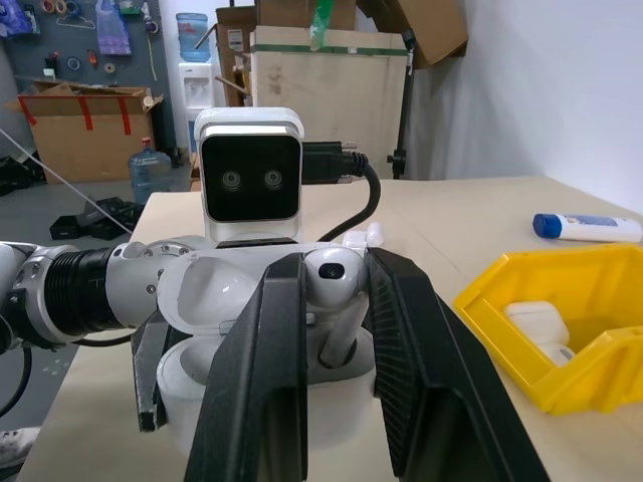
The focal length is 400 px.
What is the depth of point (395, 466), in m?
0.07
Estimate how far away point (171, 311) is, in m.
0.10
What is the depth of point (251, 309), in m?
0.07
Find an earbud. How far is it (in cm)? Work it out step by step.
Location: (336, 278)
Opposite edges: (333, 247), (337, 307)
Apparent size = √((337 − 333)² + (307 − 247)²) = 60 px
Physical size ≈ 1.5 cm
Depth = focal length × physical size ÷ apparent size = 400 × 1.5 ÷ 60 = 10.0 cm
